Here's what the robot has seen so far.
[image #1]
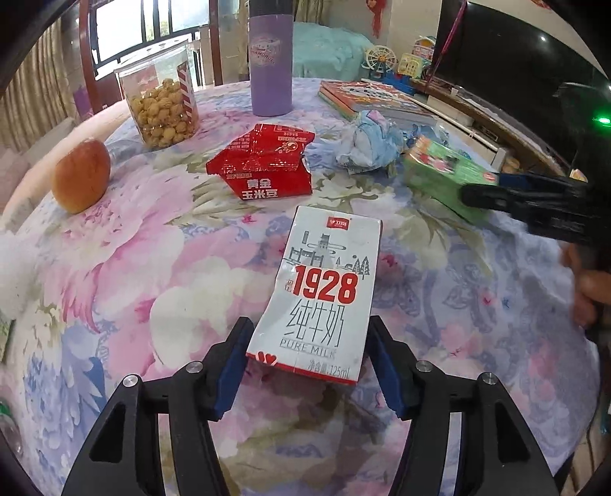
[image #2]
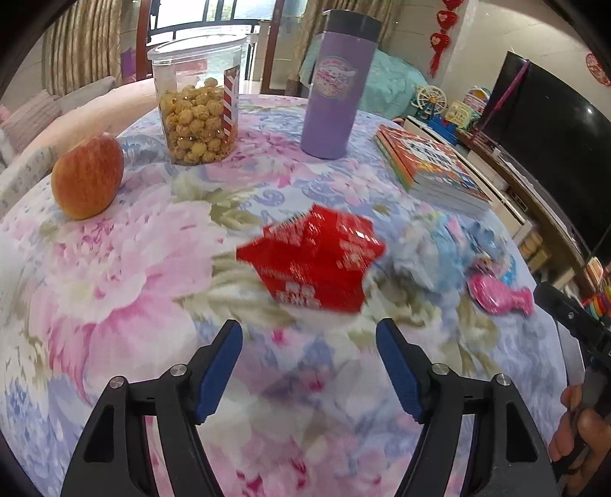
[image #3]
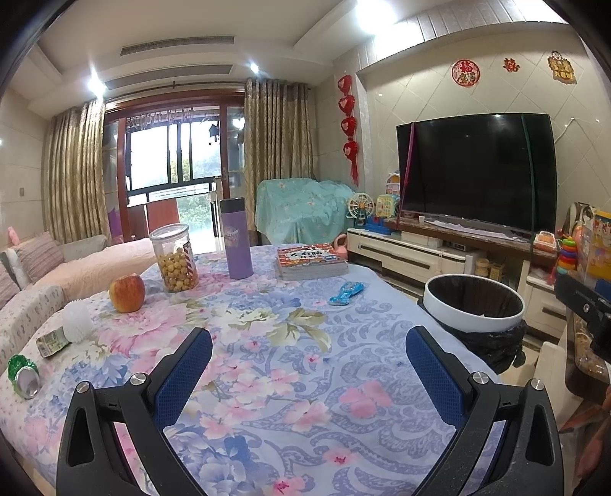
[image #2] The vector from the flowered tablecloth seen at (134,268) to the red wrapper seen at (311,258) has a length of thirteen centimetres.
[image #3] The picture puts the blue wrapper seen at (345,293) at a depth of forty-four centimetres.
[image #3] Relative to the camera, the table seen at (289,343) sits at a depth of thirty-two centimetres.
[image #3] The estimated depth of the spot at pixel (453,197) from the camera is one hundred forty-one centimetres.
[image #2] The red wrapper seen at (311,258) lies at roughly thirteen centimetres from the camera.
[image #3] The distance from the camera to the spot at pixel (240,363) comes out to twenty-nine centimetres.
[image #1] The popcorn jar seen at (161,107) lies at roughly twenty-two centimetres from the camera.
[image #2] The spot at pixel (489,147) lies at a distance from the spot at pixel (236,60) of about one hundred sixty-two centimetres.
